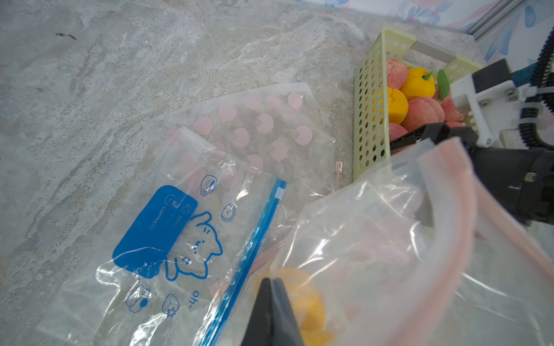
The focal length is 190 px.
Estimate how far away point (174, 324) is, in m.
0.203
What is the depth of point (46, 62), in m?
0.245
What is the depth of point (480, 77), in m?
0.204
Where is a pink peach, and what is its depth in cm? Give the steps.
Position in the image: (426, 112)
Opposite edges: (406, 116), (440, 106)
Span in the image = sqrt((440 - 406)**2 + (116 - 106)**2) = 35 px
Actual span ~ 5.5 cm
Depth = focal length * actual span / span in the image = 190 * 5.5 / 35 = 29.9 cm
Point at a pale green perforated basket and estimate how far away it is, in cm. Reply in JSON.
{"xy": [393, 43], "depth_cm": 32.1}
